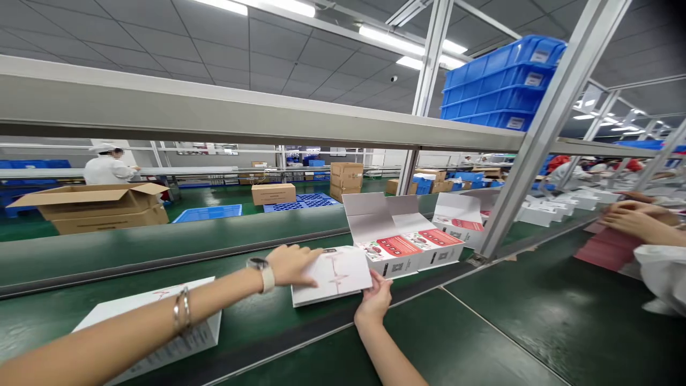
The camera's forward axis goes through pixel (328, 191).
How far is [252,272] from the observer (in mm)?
245

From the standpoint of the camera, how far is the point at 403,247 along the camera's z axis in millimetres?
468

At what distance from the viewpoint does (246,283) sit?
0.232 meters

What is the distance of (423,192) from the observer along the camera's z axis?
378.3 centimetres

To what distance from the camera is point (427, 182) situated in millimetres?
3773

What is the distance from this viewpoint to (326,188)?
13.663 ft

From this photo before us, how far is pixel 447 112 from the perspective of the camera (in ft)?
1.623

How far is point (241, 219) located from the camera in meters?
0.893

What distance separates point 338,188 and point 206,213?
1.986m

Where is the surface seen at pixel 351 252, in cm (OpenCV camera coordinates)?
(5.2, 18.0, 37.1)

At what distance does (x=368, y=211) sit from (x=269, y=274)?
1.246 ft

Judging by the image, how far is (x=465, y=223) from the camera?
0.641 m

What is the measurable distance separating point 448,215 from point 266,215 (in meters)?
0.908

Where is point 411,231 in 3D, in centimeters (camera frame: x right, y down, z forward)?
(29.0, 18.4, 57.7)

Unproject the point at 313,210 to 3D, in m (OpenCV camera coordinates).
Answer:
(-0.091, 0.155, 1.010)
